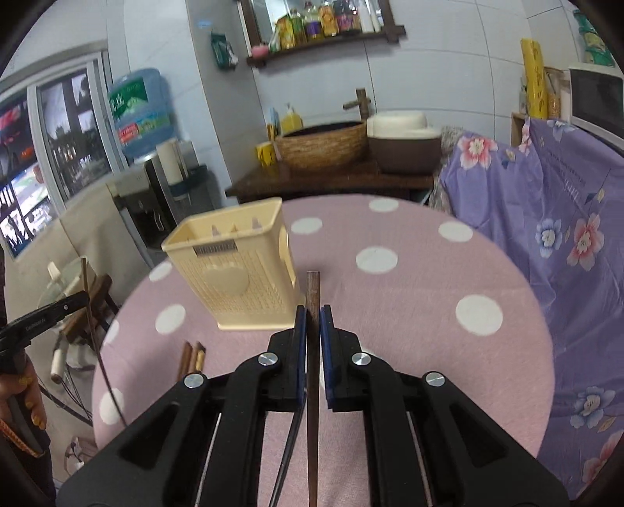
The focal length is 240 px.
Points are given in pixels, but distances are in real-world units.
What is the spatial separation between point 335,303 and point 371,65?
1075mm

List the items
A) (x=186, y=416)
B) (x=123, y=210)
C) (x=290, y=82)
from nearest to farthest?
(x=186, y=416)
(x=123, y=210)
(x=290, y=82)

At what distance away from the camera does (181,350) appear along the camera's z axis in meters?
0.308

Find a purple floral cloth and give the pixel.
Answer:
[566, 234]

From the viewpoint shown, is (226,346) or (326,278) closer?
(226,346)

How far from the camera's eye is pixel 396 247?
40.9 centimetres

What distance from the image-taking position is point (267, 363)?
0.068 metres

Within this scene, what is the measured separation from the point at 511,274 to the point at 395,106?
0.960 m

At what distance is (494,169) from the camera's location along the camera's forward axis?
1.701 feet

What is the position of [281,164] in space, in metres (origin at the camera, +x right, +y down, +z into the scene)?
(-0.142, -0.402, 1.052)

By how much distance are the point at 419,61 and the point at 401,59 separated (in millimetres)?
85

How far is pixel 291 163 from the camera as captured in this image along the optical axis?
0.856m

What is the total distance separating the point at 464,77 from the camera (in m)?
0.703

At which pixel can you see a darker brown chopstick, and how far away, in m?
(312, 290), 0.135 m

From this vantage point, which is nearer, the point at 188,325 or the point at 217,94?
the point at 188,325

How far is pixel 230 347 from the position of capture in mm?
303

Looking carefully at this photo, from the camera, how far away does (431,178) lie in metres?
0.651

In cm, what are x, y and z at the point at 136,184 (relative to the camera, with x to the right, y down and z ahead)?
(-72.1, -27.7, 76.1)

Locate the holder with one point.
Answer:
(234, 273)

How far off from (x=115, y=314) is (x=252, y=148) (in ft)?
3.130
